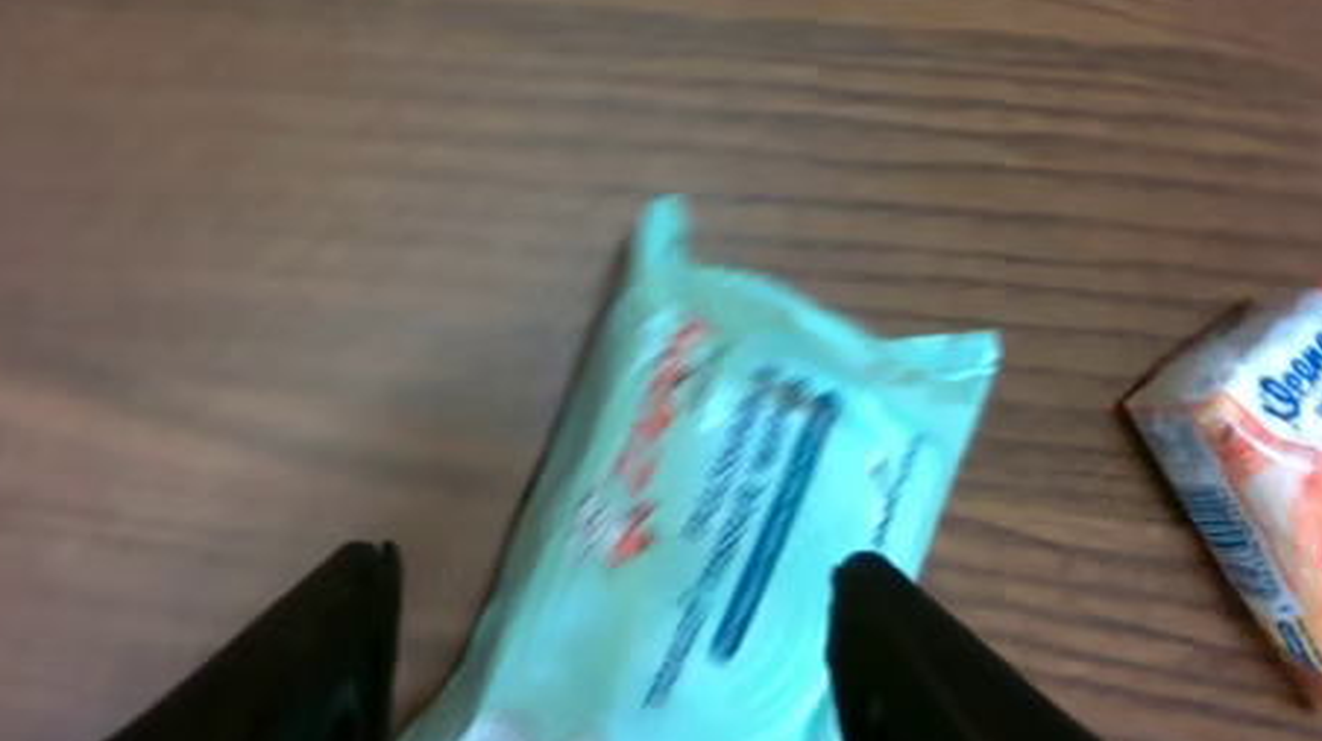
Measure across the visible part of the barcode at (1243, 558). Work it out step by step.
Actual size ≈ 2.6 cm
Opposite edges: (1200, 488), (1271, 602)
Size in pixels = √((1271 - 1200)² + (602 - 488)²) = 134 px
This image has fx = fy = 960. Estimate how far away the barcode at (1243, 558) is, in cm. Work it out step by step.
Distance from the camera = focal length · actual size / size in pixels = 960 · 2.6 / 134 = 18.6 cm
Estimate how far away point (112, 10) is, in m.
0.192
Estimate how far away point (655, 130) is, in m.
0.206
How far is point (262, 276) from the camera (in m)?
0.184
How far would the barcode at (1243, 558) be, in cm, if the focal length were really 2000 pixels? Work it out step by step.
Distance from the camera = focal length · actual size / size in pixels = 2000 · 2.6 / 134 = 38.8 cm
